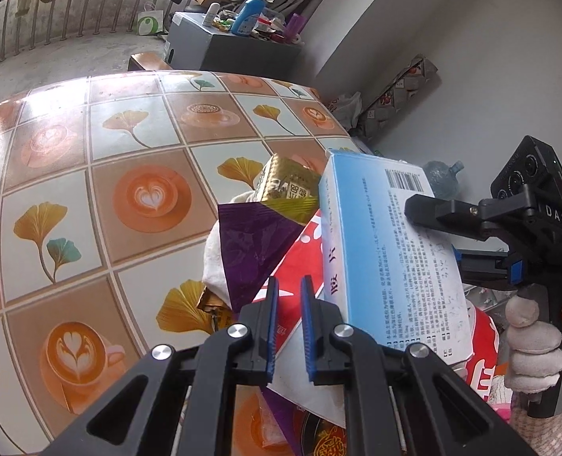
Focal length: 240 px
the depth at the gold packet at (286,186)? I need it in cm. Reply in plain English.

The distance between the lens and the gold packet at (286,186) is 18.1 centimetres.

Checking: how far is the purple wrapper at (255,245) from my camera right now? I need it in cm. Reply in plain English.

Seen from the camera, the purple wrapper at (255,245) lies at a depth of 13.6 centimetres.

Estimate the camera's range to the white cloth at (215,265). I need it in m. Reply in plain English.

Along the camera's viewing axis, the white cloth at (215,265) is 0.150 metres out.

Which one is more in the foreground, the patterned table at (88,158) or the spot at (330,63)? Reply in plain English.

Between the patterned table at (88,158) and the spot at (330,63), the one that comes first in depth is the patterned table at (88,158).

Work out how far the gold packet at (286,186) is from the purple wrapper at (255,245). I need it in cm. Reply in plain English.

In the real scene, the gold packet at (286,186) and the purple wrapper at (255,245) are separated by 6.4 centimetres, point to point.

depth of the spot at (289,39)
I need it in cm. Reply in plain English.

Looking through the camera, the spot at (289,39) is about 89.7 centimetres away.

